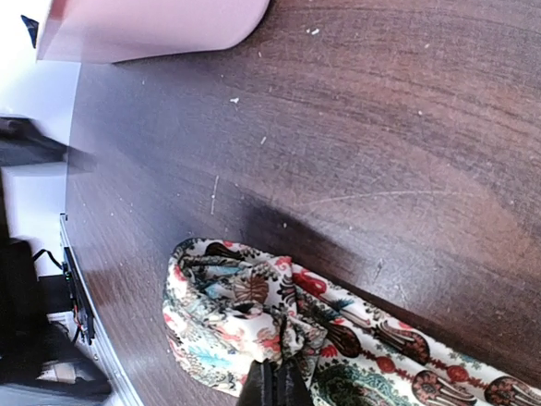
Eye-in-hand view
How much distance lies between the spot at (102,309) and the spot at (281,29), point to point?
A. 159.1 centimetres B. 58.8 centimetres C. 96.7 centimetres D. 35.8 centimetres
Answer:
D
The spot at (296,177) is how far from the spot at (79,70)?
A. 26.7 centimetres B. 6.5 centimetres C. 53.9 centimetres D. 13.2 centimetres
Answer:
C
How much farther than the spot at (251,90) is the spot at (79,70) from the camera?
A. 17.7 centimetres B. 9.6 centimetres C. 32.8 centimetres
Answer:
C
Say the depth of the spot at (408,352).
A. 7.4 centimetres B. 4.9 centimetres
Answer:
A
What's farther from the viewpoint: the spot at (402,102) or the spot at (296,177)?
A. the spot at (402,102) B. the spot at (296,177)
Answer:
B
